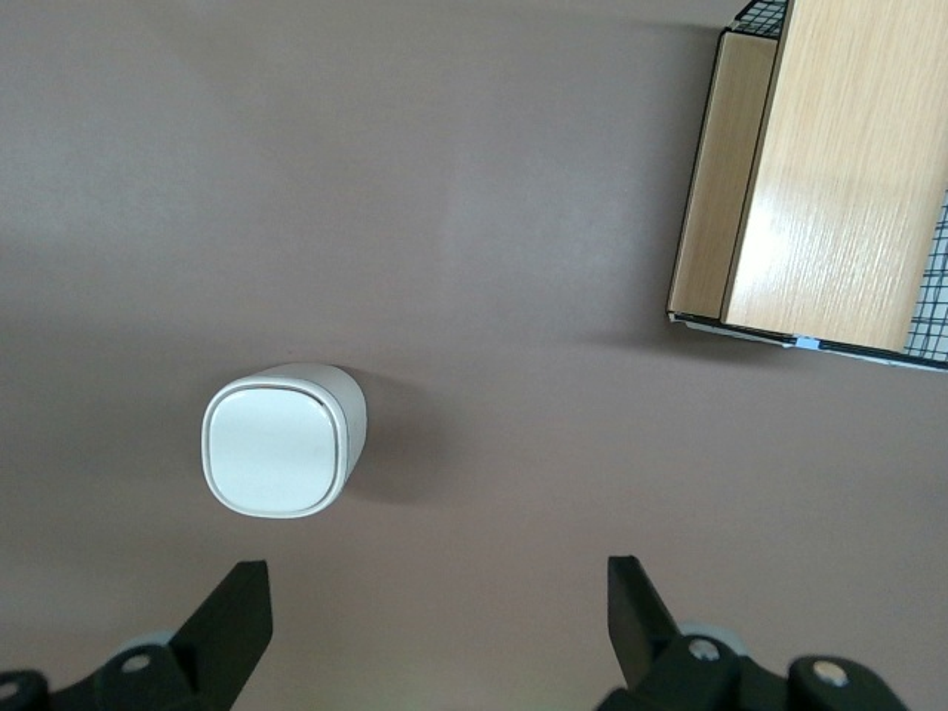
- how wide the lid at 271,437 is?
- 4.8 inches
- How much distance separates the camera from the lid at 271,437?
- 20.2 inches
